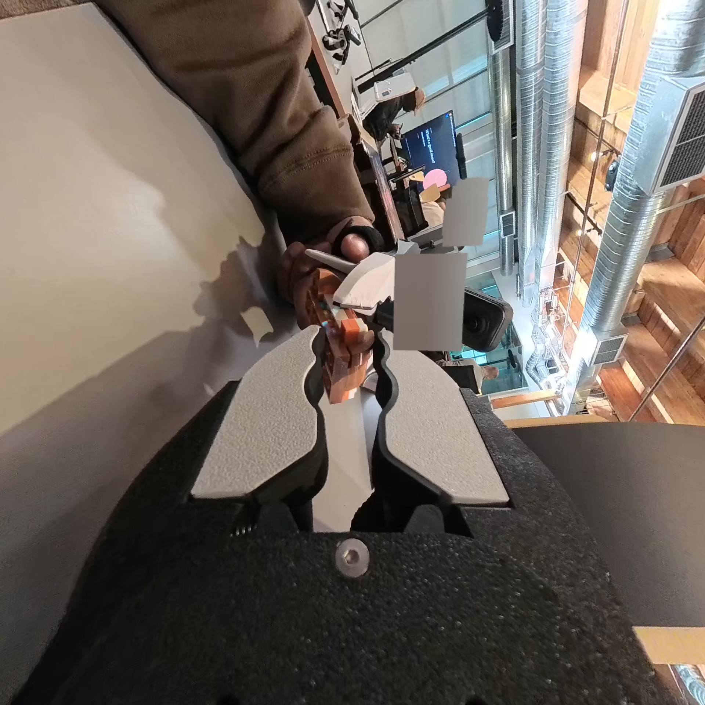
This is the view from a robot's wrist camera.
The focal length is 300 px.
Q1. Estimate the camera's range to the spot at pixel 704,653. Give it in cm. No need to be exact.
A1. I'd say 38 cm.

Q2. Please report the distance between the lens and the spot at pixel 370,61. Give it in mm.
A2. I'd estimate 4662 mm.

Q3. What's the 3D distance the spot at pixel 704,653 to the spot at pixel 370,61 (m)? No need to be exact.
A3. Looks like 6.57 m.

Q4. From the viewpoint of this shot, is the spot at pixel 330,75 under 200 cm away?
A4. yes

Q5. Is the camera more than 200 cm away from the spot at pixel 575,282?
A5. yes

